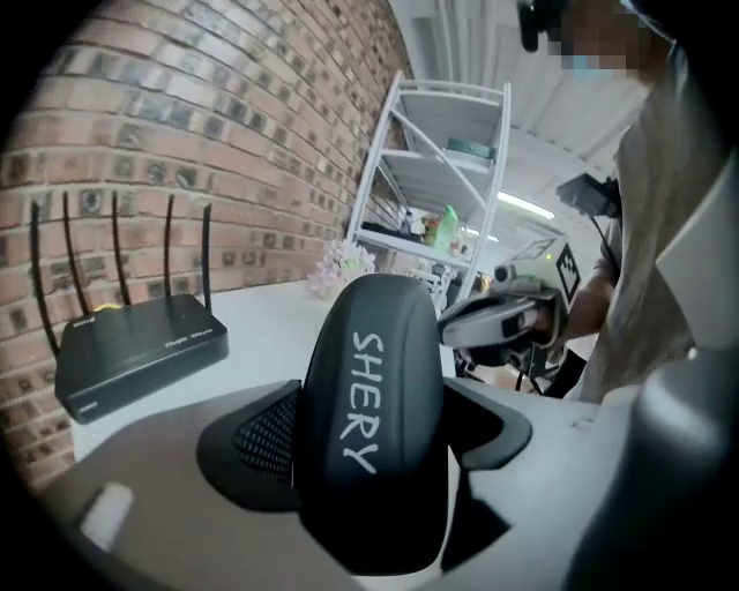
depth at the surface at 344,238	0.852 metres
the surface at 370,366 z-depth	0.079 metres
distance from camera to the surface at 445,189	0.903 metres
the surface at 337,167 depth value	0.604 metres
